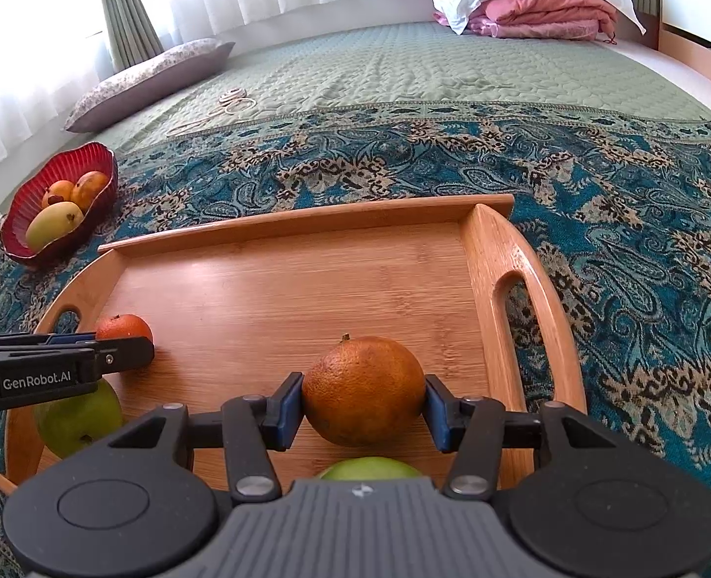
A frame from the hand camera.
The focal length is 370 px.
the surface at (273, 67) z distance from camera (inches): 35.1
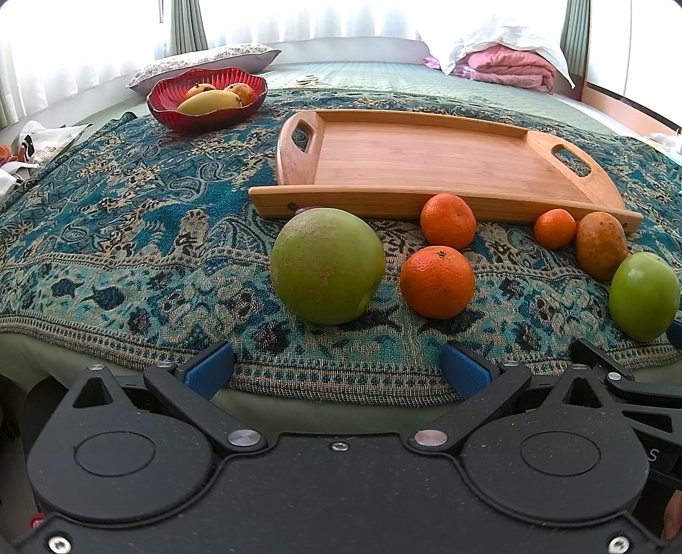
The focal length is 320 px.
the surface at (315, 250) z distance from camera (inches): 5.5
